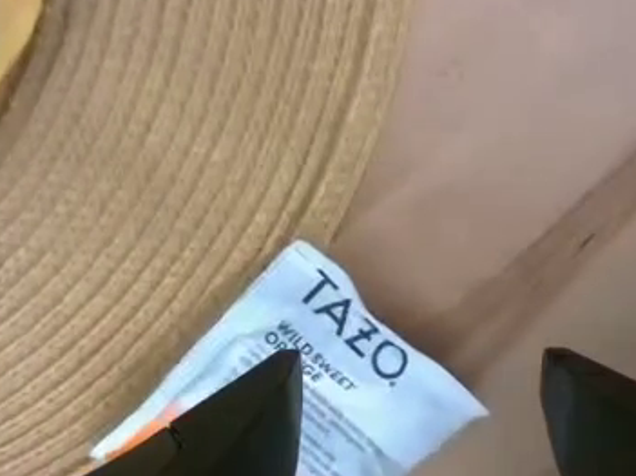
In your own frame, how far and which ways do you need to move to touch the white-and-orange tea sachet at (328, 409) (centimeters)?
2 cm to the left; 3 cm down; 3 cm forward
